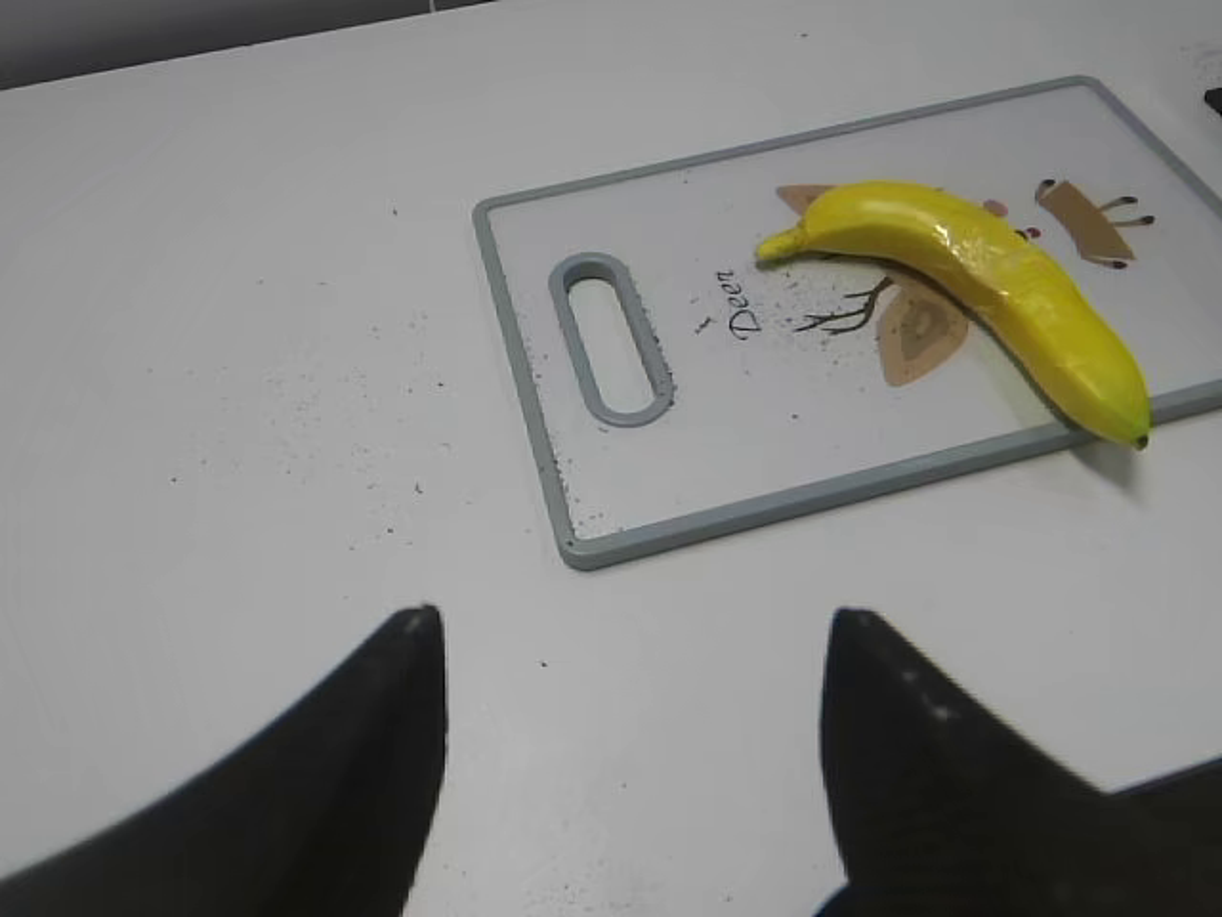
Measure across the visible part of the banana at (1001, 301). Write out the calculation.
Real size ≈ 16.1 cm
Edges: (811, 203), (1140, 373)
Size in pixels = √((1140 − 811)² + (373 − 203)²) = 370 px
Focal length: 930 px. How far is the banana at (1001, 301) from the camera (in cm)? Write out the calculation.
Depth = focal length × real size ÷ size in pixels = 930 × 16.1 ÷ 370 = 40.5 cm
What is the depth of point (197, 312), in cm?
45.8
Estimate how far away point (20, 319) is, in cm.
45.9
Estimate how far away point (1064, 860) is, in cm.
7.4
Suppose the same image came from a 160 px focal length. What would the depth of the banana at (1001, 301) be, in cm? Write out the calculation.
Depth = focal length × real size ÷ size in pixels = 160 × 16.1 ÷ 370 = 7.0 cm
